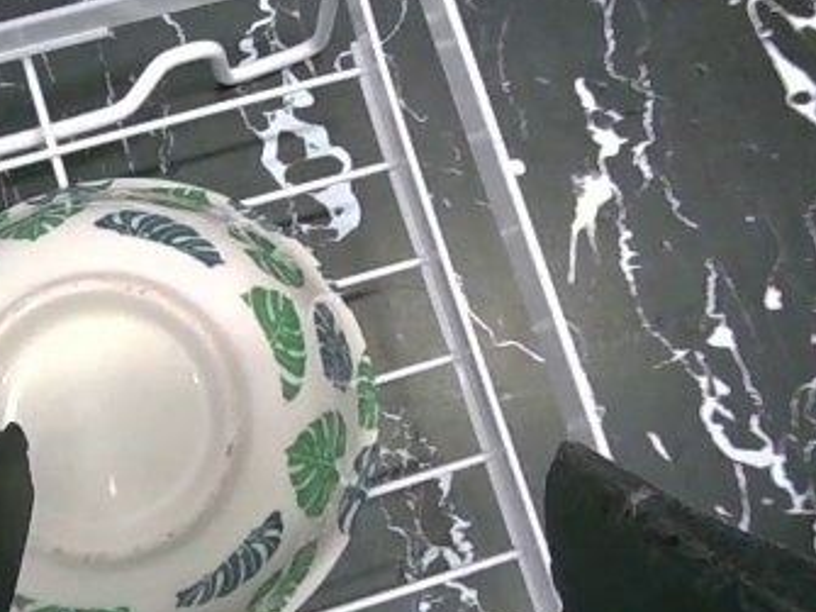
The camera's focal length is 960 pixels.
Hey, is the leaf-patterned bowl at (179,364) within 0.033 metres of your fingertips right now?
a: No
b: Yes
a

